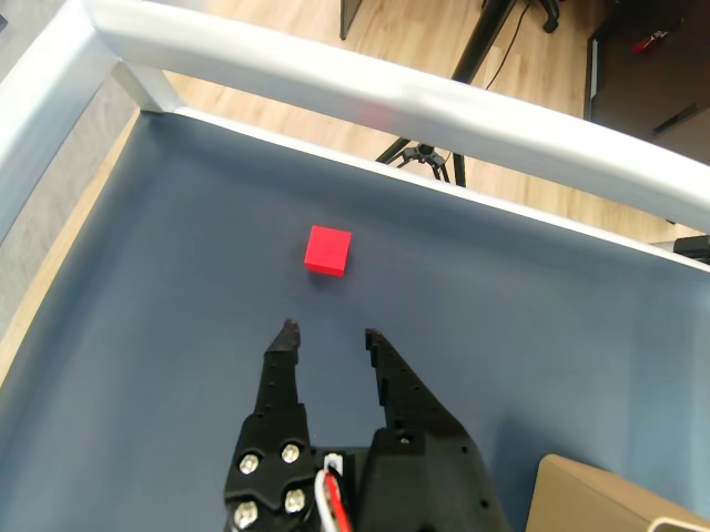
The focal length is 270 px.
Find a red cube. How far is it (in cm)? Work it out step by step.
Pixel: (328, 248)
Opposite edges: (322, 274), (332, 228)
Apparent span = sqrt((332 - 322)**2 + (274 - 228)**2) = 47 px
True span ~ 3.7 cm
Distance from the camera = focal length * true span / apparent span = 270 * 3.7 / 47 = 21.3 cm
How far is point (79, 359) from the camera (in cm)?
21.0
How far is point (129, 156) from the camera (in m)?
0.247
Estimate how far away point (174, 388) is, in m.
0.210
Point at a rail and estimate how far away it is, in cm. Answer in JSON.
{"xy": [444, 104], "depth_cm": 16.0}
